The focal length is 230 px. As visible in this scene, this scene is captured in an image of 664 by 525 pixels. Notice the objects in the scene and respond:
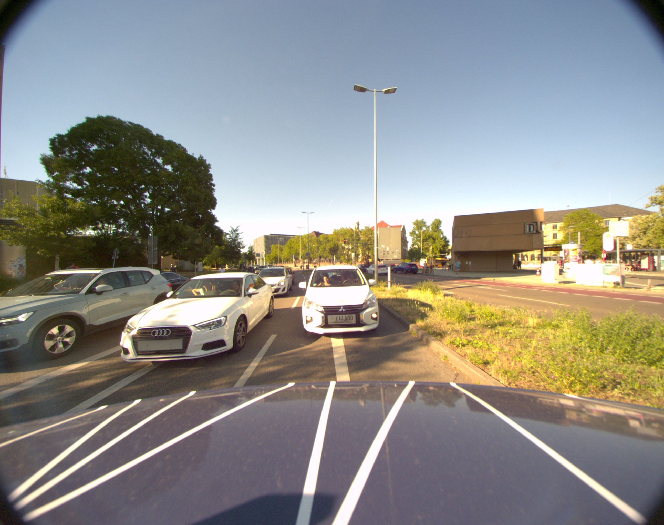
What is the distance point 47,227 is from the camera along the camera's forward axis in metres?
9.05

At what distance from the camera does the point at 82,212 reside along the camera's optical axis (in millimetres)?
10254

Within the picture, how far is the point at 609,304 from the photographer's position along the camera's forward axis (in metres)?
8.63

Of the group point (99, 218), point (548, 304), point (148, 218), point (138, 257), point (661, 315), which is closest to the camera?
point (661, 315)

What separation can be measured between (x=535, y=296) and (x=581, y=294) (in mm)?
2164

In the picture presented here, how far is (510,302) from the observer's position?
31.0 feet

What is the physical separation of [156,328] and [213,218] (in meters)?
31.7

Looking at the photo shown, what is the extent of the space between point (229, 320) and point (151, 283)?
14.7ft

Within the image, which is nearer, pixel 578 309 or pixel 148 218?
pixel 578 309

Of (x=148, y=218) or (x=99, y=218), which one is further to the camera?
(x=148, y=218)

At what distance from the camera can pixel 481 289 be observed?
546 inches

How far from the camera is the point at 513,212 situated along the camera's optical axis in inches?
1101

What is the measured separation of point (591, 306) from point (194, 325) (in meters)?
12.4

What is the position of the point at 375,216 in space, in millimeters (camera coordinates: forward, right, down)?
(14056, 2545, -2940)

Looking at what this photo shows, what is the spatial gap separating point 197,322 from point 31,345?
281cm

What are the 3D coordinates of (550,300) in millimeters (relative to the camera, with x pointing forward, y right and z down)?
(9792, 9125, 1477)

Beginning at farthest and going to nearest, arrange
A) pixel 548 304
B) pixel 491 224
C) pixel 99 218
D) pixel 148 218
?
1. pixel 491 224
2. pixel 148 218
3. pixel 99 218
4. pixel 548 304

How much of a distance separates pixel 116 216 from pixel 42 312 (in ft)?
101

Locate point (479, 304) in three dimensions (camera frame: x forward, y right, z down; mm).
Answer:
(9400, 5883, 1587)

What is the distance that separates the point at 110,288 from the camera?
573 cm

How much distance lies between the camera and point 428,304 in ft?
27.8

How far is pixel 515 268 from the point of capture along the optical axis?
33179 millimetres

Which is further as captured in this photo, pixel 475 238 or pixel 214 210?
pixel 214 210
